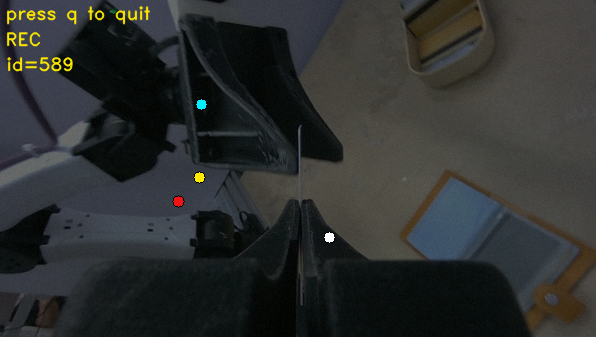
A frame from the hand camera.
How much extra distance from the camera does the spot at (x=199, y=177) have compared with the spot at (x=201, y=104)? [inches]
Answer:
~22.7 inches
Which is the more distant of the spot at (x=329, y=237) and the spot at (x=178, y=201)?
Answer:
the spot at (x=178, y=201)
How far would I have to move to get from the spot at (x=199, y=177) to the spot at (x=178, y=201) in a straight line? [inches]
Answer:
~3.2 inches
